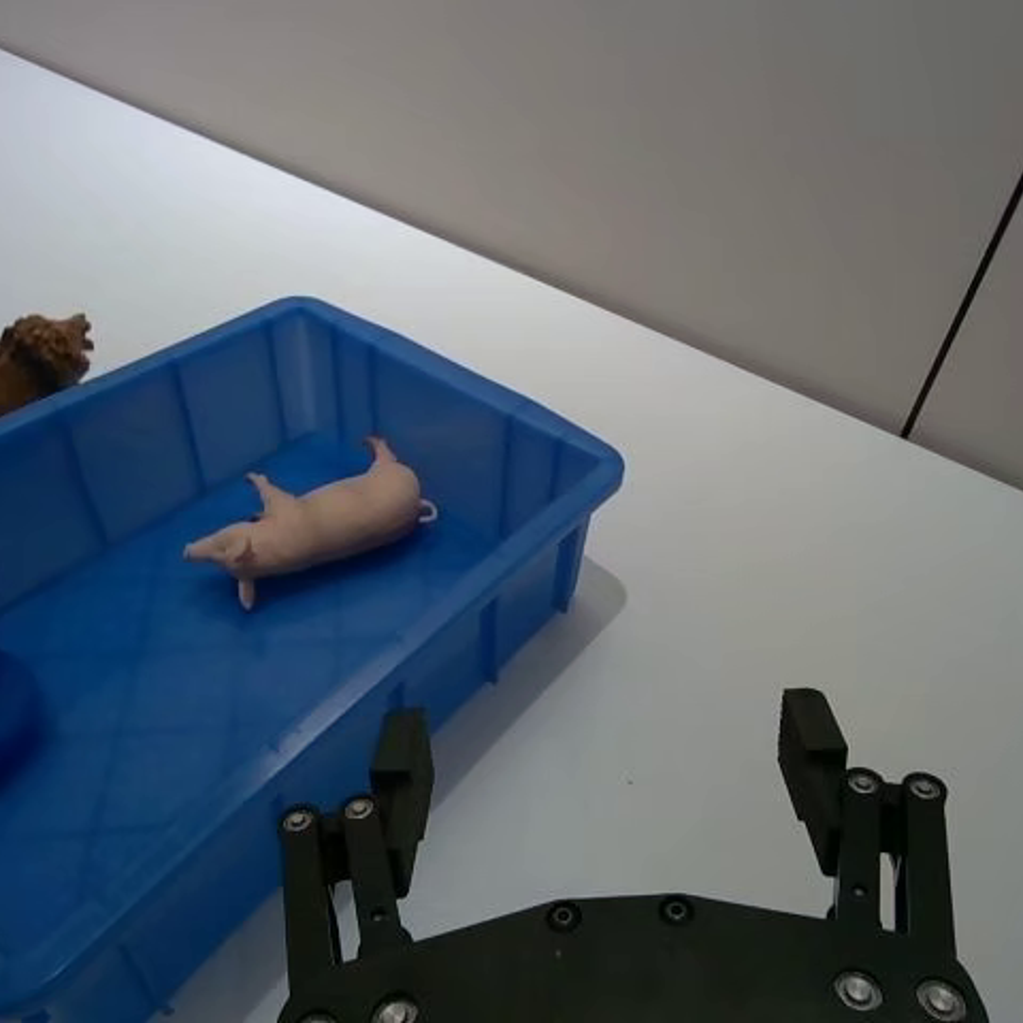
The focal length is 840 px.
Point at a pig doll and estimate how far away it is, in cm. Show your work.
Position in the image: (363, 512)
Endpoints: (206, 562), (408, 466)
Apparent size = √((408 - 206)² + (562 - 466)²) = 224 px
Real size ≈ 8.8 cm
Depth = focal length × real size / apparent size = 840 × 8.8 / 224 = 33.0 cm
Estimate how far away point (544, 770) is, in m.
0.29
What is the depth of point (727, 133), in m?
0.45
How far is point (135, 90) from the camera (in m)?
0.69
